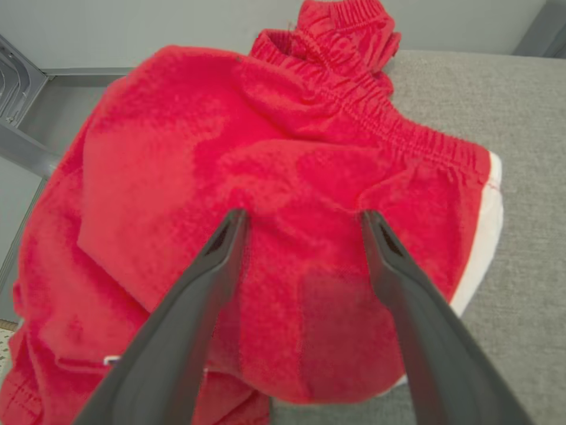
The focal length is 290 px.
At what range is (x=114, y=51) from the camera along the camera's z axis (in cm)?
55.0

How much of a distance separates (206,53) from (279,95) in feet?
0.11

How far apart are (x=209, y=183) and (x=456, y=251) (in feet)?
0.29

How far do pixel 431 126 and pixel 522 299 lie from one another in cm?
8.3

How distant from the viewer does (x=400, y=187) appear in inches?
4.08

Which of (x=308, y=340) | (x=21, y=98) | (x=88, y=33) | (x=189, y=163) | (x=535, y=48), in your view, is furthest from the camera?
(x=21, y=98)

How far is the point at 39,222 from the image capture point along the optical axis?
0.12 m

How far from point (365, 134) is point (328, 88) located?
0.081 feet

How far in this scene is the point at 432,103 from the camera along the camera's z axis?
143mm

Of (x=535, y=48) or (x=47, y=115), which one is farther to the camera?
(x=47, y=115)

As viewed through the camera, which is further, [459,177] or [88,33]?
[88,33]

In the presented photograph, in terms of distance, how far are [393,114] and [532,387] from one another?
0.353ft

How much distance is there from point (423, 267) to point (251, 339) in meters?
0.06

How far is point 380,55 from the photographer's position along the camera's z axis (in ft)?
0.48

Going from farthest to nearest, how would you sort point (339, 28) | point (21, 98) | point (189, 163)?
point (21, 98), point (339, 28), point (189, 163)

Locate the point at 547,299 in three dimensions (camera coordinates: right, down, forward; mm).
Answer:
(96, 32, 99)

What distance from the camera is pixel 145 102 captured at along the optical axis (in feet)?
0.39

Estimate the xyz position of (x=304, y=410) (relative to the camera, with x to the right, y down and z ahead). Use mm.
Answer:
(7, 68, 99)

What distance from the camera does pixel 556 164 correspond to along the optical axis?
0.12m

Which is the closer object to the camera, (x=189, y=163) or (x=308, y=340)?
(x=308, y=340)

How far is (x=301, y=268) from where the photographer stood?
0.10 m

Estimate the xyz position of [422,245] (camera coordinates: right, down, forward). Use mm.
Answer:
(47, 11, 96)

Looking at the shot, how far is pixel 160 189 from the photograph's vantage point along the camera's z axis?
0.11 meters
